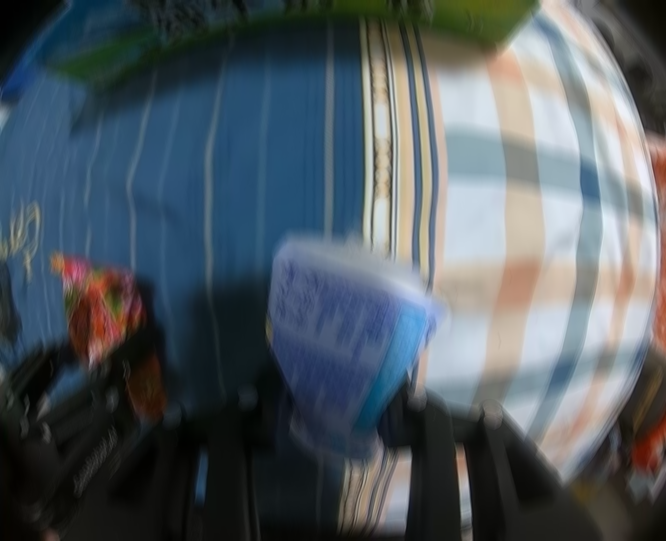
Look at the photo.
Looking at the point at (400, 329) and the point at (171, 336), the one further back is the point at (171, 336).
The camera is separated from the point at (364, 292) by sixty-nine millimetres.
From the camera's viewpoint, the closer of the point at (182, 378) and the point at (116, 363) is the point at (116, 363).
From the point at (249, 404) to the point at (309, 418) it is twenty-five millimetres.
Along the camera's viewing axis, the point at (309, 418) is eighty-five millimetres out.
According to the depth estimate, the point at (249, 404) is seventy-two millimetres from the camera.
